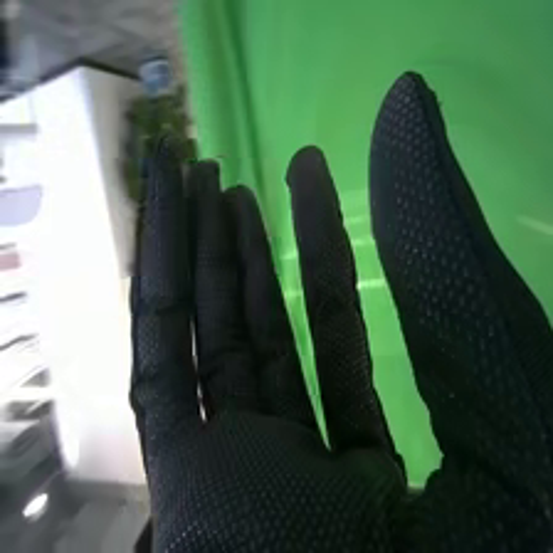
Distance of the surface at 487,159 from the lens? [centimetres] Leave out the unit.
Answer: 101.4
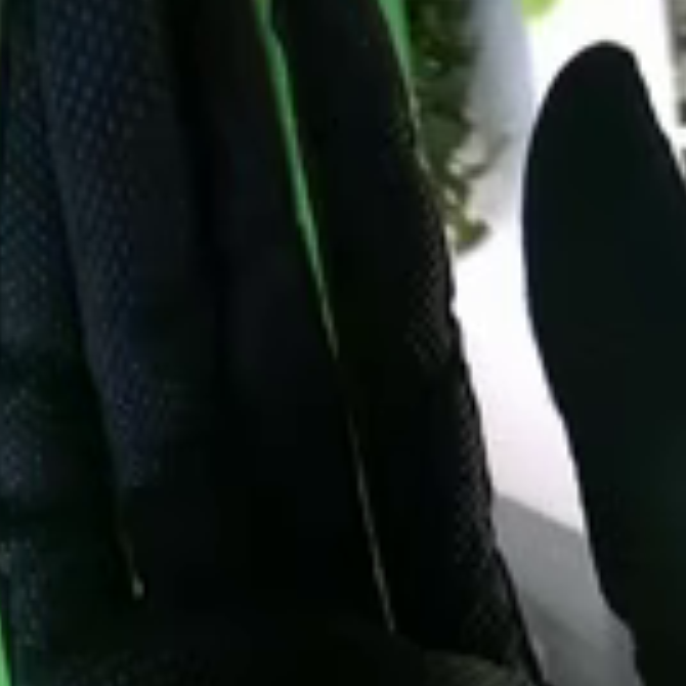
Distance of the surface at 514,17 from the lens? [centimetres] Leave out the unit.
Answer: 280.6
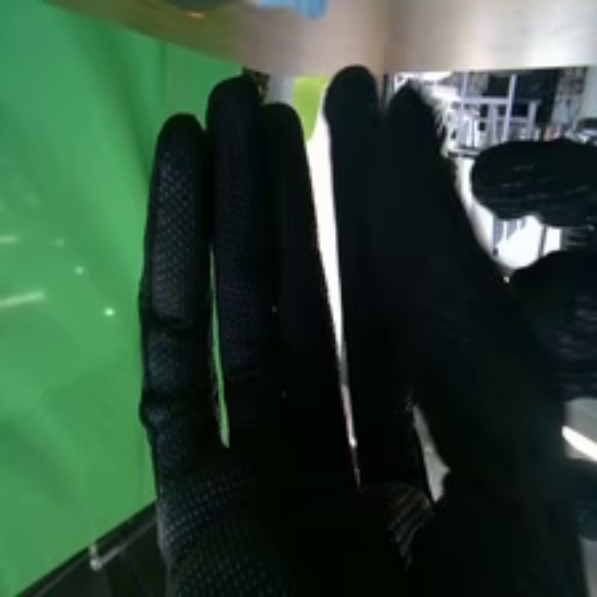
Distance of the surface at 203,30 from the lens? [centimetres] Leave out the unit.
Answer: 31.9
